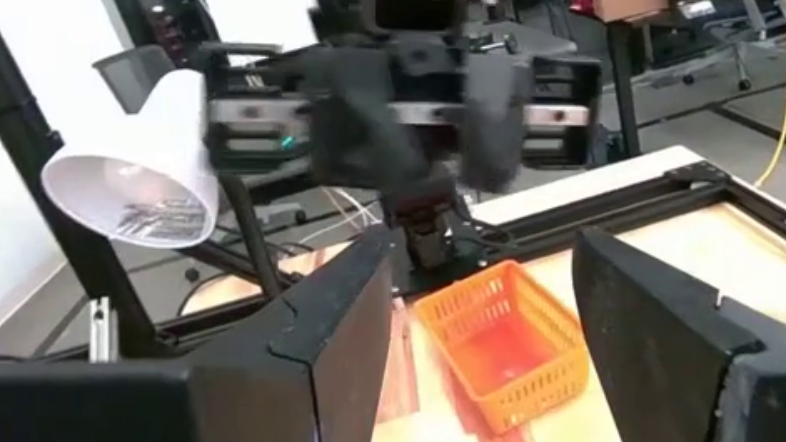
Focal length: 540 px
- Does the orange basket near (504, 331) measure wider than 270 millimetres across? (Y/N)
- N
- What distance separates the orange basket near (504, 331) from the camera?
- about 54 centimetres
